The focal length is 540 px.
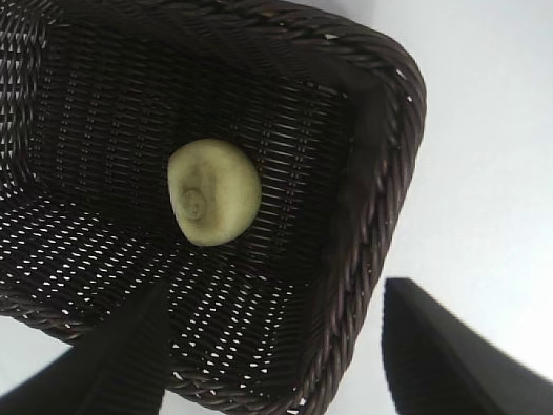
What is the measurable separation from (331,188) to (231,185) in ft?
0.213

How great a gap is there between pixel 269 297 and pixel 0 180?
21.4cm

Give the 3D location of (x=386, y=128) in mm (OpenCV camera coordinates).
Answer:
(48, -35, 237)

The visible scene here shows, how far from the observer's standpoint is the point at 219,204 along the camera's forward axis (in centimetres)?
33.6

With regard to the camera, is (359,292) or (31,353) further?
(31,353)

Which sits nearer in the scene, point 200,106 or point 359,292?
point 359,292

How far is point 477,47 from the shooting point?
316 mm

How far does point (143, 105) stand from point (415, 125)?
21.0 centimetres

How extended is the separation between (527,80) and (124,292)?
10.70 inches

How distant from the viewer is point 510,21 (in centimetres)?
31.0

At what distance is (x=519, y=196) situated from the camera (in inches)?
12.90

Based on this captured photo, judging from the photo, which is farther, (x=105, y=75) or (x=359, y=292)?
(x=105, y=75)

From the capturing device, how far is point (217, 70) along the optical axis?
35.3cm

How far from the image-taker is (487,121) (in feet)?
1.059

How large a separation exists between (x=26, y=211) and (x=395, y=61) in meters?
0.283

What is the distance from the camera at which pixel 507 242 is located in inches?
13.28

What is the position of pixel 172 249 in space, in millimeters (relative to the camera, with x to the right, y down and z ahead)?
(-73, 29, 379)

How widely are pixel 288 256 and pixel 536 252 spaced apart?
0.152 m

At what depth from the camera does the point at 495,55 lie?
31.5 centimetres

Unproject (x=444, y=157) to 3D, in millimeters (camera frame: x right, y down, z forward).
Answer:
(103, -31, 333)

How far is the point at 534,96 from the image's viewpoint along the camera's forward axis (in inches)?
12.39
